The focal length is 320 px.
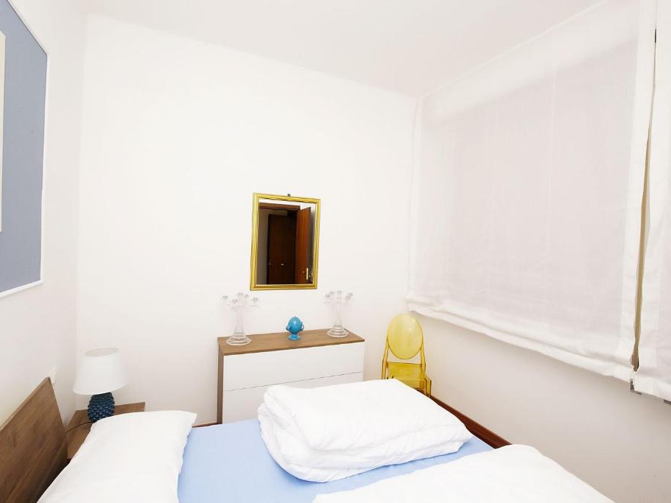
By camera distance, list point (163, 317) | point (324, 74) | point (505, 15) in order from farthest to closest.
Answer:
point (324, 74), point (163, 317), point (505, 15)

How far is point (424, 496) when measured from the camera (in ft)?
3.44

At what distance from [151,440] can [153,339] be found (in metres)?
1.24

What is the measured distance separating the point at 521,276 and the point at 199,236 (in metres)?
2.30

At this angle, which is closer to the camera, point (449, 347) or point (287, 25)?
point (287, 25)

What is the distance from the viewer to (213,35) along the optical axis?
2309mm

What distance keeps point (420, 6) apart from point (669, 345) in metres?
2.21

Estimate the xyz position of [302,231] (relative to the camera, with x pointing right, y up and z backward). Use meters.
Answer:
(-0.29, 0.17, -2.77)

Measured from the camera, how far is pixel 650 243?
5.11 feet

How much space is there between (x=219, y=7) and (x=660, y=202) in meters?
2.65

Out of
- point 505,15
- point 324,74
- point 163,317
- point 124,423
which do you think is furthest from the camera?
point 324,74

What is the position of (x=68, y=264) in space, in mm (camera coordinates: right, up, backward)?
(-1583, -74, -1896)

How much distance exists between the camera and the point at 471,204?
2.57 m

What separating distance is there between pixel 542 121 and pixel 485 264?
3.32ft

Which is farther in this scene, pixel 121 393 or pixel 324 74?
pixel 324 74

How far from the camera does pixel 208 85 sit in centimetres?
241

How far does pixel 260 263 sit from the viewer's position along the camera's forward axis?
2615mm

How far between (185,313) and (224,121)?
1.48m

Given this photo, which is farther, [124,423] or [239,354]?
[239,354]

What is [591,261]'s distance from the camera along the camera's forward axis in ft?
5.92

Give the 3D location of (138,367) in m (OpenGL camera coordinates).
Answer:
(-1.39, -0.82, -2.27)

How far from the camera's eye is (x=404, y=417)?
1473 mm

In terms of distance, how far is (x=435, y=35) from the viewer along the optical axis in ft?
7.24
